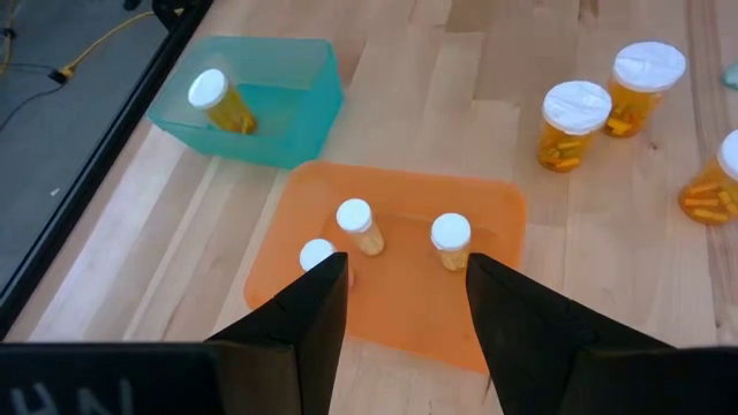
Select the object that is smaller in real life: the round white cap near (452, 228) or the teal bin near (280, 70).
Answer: round white cap
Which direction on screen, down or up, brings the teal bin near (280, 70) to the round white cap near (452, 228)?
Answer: down
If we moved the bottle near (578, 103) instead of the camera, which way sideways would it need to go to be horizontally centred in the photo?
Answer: left
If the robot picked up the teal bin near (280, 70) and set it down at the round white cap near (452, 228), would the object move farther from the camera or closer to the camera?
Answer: closer
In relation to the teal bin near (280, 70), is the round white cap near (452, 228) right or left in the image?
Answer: right
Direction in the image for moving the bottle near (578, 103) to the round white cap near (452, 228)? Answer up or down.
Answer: down
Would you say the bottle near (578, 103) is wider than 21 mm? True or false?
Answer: True
